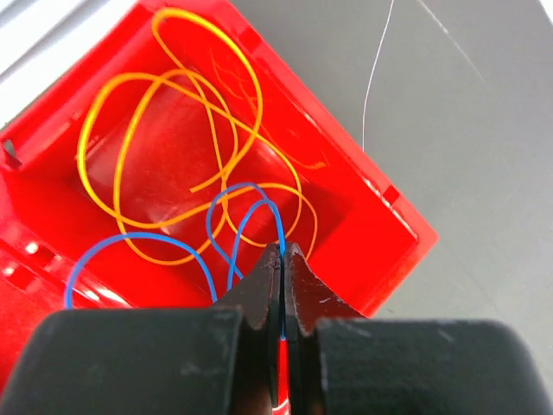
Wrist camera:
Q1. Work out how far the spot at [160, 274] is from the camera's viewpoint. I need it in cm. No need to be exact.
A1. The depth is 17 cm.

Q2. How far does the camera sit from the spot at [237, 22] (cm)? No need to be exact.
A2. 13 cm, roughly.

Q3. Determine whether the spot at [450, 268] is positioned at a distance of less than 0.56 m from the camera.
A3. yes

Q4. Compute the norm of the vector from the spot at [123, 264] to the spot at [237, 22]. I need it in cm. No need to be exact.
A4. Estimated: 11 cm.

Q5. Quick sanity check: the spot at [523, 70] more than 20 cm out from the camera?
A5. yes

